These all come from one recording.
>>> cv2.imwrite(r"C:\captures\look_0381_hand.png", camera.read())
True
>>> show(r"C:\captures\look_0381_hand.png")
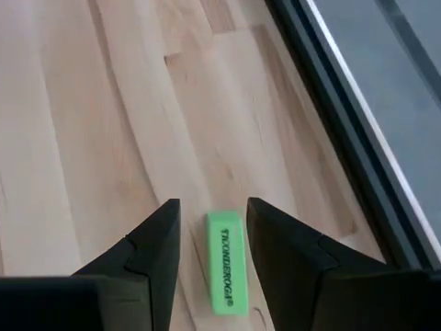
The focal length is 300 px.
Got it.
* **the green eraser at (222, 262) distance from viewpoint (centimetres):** 17.8
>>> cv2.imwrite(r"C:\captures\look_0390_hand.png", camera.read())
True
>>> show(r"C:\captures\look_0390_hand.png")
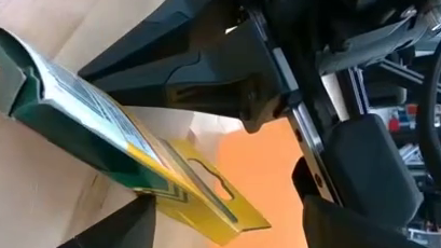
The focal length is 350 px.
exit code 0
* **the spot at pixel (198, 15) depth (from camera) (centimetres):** 14.1
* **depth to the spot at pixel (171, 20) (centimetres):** 14.1
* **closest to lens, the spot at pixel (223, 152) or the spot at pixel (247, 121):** spot at pixel (247, 121)
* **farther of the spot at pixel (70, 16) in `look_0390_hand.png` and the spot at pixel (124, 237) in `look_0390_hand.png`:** spot at pixel (70, 16) in `look_0390_hand.png`
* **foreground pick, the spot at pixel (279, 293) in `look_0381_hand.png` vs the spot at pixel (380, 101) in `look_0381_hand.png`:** spot at pixel (279, 293) in `look_0381_hand.png`
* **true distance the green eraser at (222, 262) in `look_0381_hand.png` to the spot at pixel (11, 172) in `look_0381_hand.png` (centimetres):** 14.6
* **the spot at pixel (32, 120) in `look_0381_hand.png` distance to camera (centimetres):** 19.3
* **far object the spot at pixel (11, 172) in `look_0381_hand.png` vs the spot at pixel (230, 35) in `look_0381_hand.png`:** spot at pixel (230, 35) in `look_0381_hand.png`
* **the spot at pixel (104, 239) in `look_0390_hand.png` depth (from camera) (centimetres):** 7.2
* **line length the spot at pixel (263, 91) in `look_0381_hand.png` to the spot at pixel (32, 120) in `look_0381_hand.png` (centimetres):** 16.5
